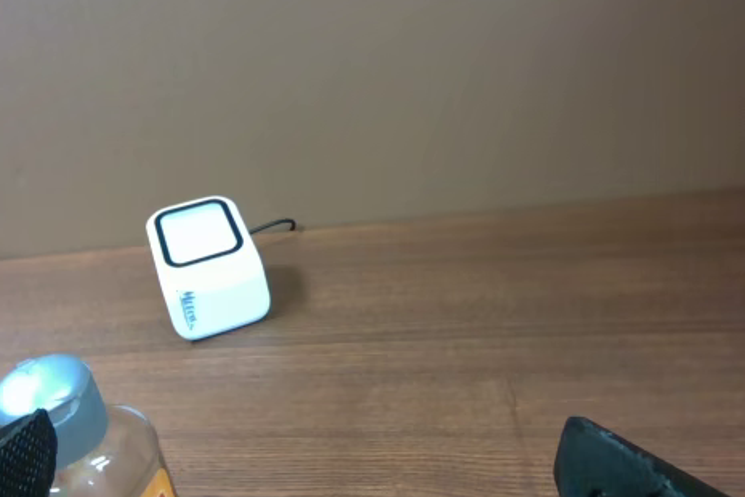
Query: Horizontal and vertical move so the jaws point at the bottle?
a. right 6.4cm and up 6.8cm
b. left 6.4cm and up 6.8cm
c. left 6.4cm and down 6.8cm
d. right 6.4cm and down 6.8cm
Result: c
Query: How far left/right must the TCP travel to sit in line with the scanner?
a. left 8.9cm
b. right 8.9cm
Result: a
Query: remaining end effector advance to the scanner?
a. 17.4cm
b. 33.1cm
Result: b
